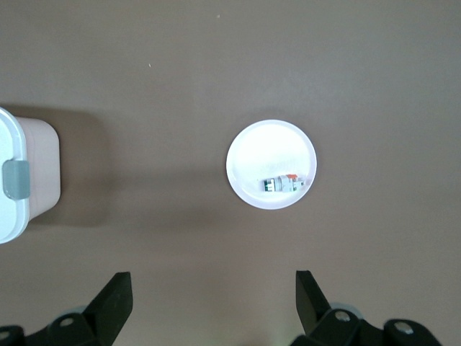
Q: How far does the white plate at (271, 149) sit from the gripper fingertips? Reply in plain English.
A: About 44.3 centimeters straight-line.
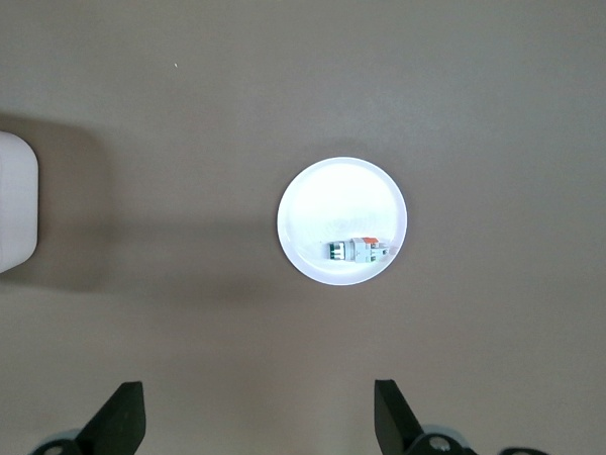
Q: How far does the white plate at (341, 199) sit from the gripper fingertips? Reply in plain English.
A: About 43.3 centimeters straight-line.
